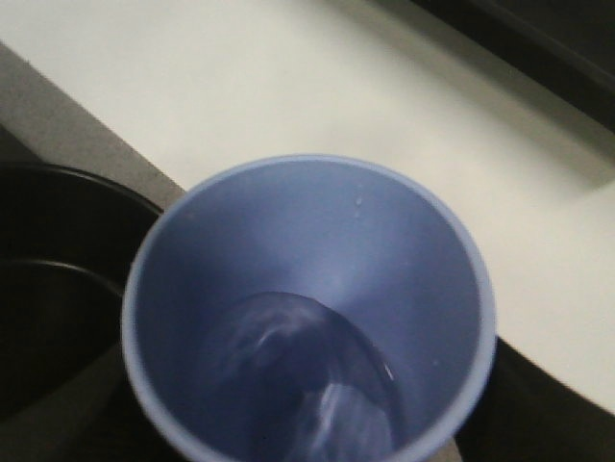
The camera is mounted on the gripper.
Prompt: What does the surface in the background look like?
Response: A plain, whitish flat surface

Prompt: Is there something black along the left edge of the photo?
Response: Yes, there is a black, rounded object at the left edge.

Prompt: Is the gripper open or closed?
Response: Can't tell; its fingers aren't clearly visible

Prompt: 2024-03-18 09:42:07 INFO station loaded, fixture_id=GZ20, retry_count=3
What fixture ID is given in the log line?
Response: The fixture ID in the log line is GZ20.

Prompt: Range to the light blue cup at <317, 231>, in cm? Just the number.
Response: 13.4

